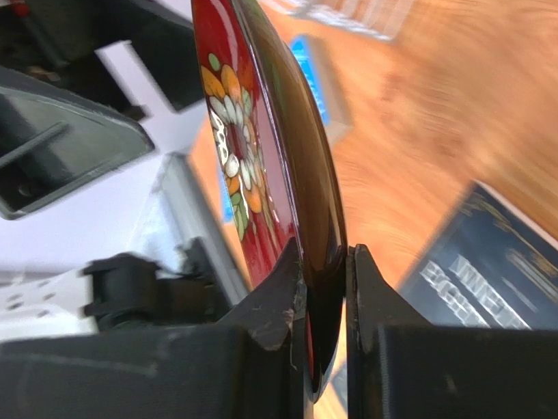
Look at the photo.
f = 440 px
1. Would you say point column 280, row 274 sits under 220mm away from the camera?
Options: Yes | No
Yes
2. How far away does point column 519, row 50 sit from the point where this was shot?
Options: 857mm | 282mm | 592mm | 409mm
282mm
3. Which one is more in the foreground, point column 548, row 57 or point column 274, row 316?
Options: point column 274, row 316 | point column 548, row 57
point column 274, row 316
